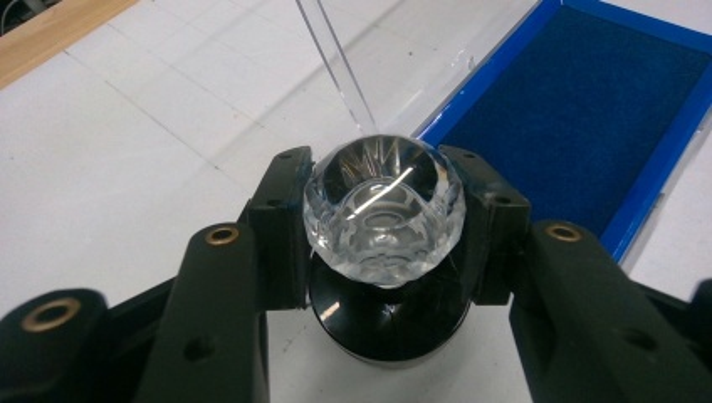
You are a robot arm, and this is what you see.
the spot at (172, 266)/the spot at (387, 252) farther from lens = the spot at (172, 266)
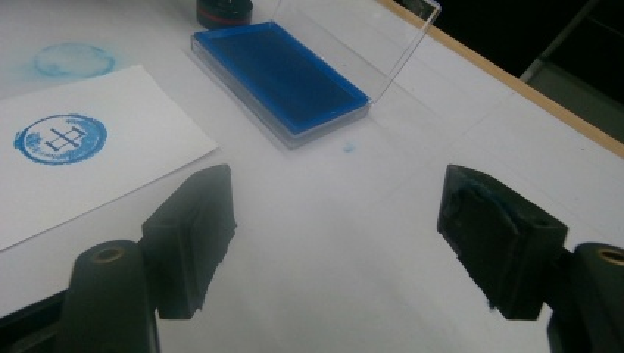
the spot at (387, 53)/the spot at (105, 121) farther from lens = the spot at (387, 53)
